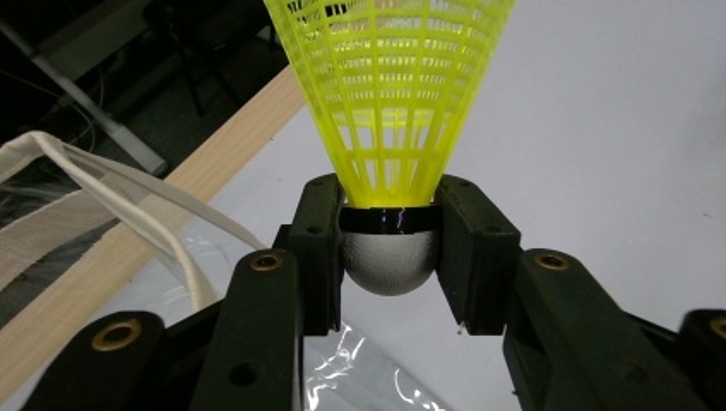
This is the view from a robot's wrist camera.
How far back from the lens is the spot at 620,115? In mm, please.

343 millimeters from the camera.

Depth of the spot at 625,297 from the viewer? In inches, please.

It's 10.4 inches away.

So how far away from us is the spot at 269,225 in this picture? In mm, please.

That's 352 millimeters.

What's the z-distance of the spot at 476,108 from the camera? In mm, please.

I'd estimate 379 millimeters.

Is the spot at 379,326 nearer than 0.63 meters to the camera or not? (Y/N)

Y

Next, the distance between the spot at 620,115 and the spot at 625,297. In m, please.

Somewhere around 0.176 meters.

